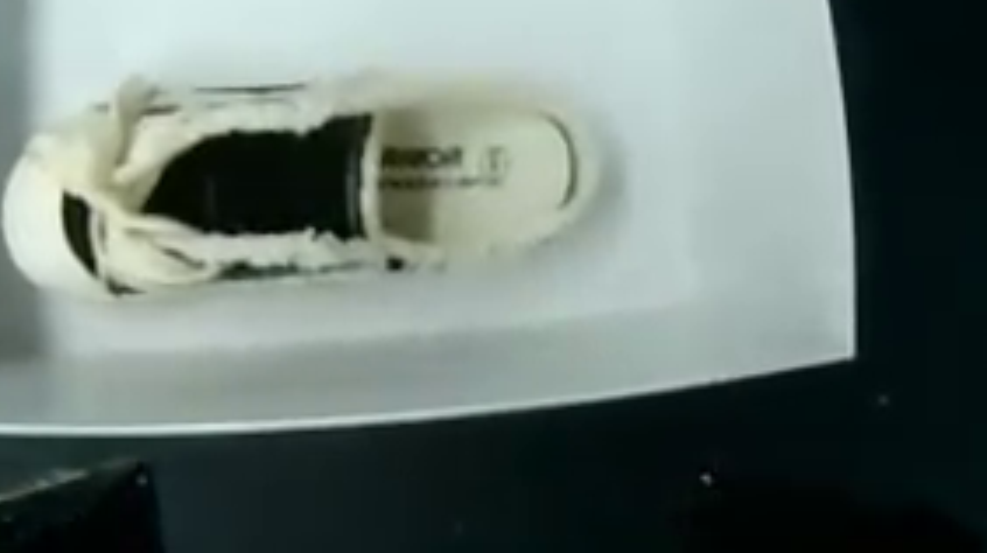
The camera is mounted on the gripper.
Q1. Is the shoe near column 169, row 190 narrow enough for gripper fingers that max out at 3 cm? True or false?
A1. False.

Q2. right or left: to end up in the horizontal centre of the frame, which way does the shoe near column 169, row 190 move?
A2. right

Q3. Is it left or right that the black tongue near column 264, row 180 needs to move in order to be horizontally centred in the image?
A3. right

